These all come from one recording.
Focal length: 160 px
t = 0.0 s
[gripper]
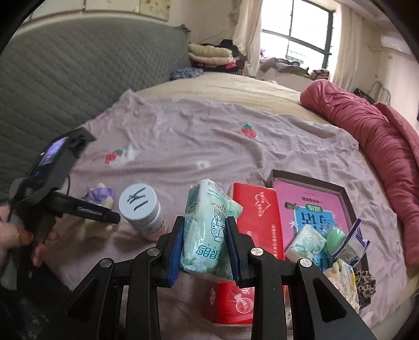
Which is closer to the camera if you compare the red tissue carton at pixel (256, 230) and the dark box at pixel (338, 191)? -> the red tissue carton
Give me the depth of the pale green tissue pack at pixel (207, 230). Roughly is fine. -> approx. 10 cm
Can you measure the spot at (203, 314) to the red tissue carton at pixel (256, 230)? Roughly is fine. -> approx. 14 cm
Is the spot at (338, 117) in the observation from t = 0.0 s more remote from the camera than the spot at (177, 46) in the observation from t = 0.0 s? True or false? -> false
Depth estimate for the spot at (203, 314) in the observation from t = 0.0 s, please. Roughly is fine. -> approx. 16 cm
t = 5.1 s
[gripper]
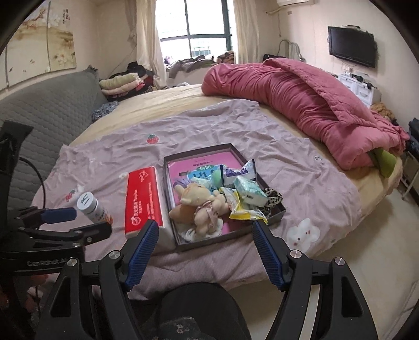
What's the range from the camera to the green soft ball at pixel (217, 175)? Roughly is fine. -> approx. 39 cm
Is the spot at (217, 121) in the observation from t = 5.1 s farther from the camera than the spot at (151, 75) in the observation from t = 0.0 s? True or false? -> false
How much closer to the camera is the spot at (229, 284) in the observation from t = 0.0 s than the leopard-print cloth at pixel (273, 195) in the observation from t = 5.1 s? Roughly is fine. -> 20 cm
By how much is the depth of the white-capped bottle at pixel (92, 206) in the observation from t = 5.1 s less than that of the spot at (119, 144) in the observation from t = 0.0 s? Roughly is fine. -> 13 cm
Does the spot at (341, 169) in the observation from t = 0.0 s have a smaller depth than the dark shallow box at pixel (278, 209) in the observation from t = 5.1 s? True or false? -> false
